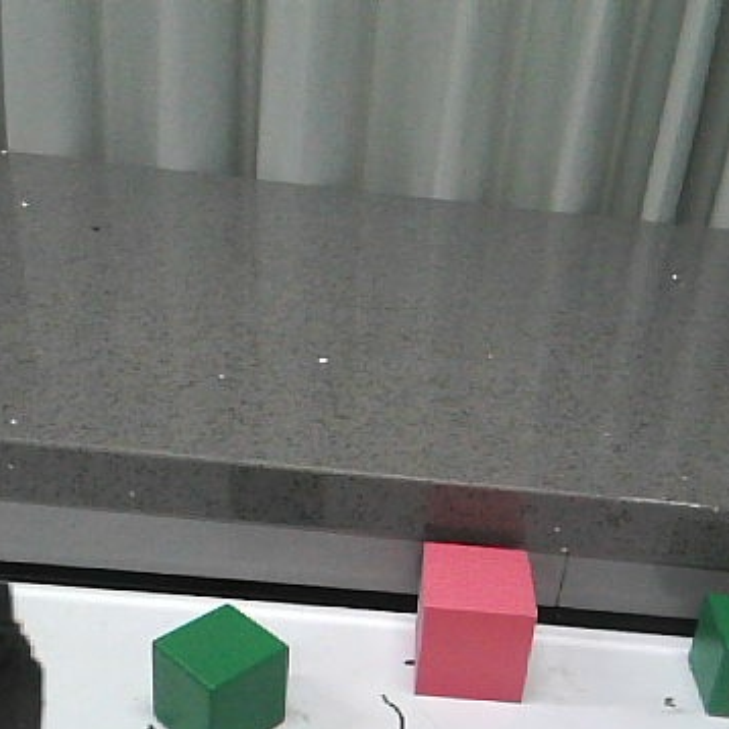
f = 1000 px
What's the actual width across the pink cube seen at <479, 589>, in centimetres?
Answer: 6.0 cm.
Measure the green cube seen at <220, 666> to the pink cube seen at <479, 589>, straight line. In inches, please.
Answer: 5.5 in.
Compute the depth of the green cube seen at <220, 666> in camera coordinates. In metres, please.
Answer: 0.475 m.
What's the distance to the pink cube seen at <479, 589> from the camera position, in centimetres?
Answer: 53.0 cm.
